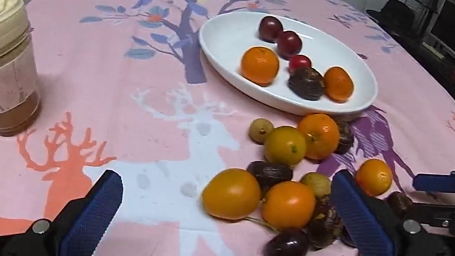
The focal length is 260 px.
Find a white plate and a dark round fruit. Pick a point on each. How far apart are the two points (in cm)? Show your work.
White plate: pixel (226, 35), depth ≈ 37.3 cm
Dark round fruit: pixel (288, 43), depth ≈ 35.2 cm
Difference in the image plane ≈ 9.0 cm
Depth difference = 37.3 − 35.2 = 2.1 cm
Total distance = √(difference in the image plane² + depth difference²) = √(9.0² + 2.1²) = 9.2 cm
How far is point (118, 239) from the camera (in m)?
0.14
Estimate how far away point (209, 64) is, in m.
0.32
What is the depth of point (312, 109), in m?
0.24
